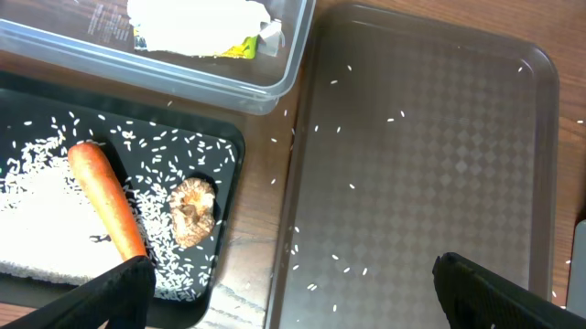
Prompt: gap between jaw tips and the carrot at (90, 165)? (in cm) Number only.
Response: 25

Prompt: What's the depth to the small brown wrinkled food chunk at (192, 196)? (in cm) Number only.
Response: 28

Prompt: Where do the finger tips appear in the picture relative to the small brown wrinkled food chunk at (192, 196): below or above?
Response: below

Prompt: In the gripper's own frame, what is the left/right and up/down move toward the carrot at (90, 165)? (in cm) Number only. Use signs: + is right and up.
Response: [-18, -5]

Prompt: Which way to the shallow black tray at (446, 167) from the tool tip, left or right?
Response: right

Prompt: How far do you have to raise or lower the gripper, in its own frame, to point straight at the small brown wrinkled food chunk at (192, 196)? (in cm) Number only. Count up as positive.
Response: -8

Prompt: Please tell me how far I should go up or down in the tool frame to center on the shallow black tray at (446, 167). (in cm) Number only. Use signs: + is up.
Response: -8

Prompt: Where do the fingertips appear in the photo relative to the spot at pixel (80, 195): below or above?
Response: below

